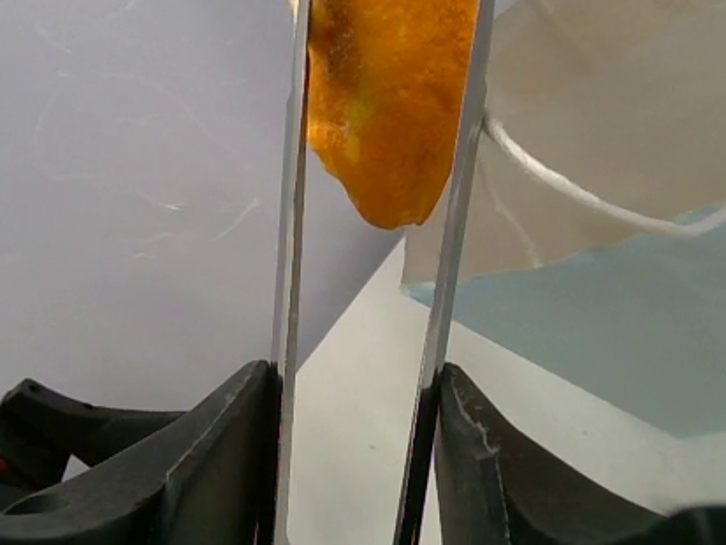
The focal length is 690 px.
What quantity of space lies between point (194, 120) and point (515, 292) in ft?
1.450

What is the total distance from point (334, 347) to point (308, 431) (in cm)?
9.3

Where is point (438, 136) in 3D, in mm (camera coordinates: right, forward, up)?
(17, 152, 30)

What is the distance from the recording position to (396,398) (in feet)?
2.109

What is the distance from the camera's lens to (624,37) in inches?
12.14

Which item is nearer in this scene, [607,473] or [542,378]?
[607,473]

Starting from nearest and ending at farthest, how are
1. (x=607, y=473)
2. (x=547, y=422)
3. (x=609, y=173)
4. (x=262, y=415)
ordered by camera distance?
(x=262, y=415)
(x=609, y=173)
(x=607, y=473)
(x=547, y=422)

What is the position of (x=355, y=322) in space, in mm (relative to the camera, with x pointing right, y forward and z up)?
(-7, 730, -53)

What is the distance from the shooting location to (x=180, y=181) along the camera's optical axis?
64.7cm

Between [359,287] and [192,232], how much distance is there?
0.203 m

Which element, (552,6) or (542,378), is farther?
(542,378)

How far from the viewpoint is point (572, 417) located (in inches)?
19.83

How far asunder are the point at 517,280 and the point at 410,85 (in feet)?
0.394

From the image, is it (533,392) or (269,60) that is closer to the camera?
(533,392)

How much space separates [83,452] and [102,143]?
0.301 metres

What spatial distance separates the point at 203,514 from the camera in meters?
0.085

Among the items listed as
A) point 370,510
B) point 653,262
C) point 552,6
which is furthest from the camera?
point 370,510

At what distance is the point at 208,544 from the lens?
87 mm

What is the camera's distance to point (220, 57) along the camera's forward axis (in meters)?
0.605

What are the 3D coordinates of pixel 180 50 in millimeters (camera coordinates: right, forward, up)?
(-154, 590, 187)

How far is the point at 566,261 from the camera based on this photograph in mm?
231

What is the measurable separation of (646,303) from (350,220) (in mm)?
496

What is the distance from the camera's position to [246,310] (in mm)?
745
